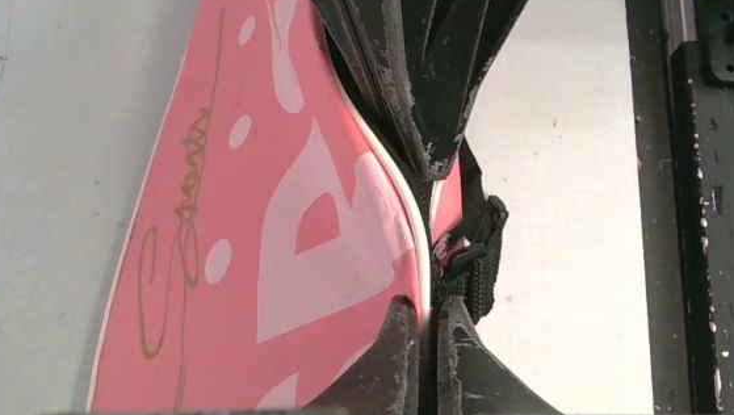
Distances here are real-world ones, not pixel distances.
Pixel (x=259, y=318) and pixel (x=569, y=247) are 20.9 centimeters apart.
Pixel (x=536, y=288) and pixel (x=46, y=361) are 27.4 centimeters apart.
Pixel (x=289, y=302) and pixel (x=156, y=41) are 24.6 centimeters apart.
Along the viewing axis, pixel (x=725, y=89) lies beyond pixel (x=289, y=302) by 17.2 centimeters.
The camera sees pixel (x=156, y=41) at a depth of 37.2 centimeters.
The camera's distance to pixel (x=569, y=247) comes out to 33.7 centimeters.
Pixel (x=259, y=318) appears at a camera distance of 20.8 centimeters.
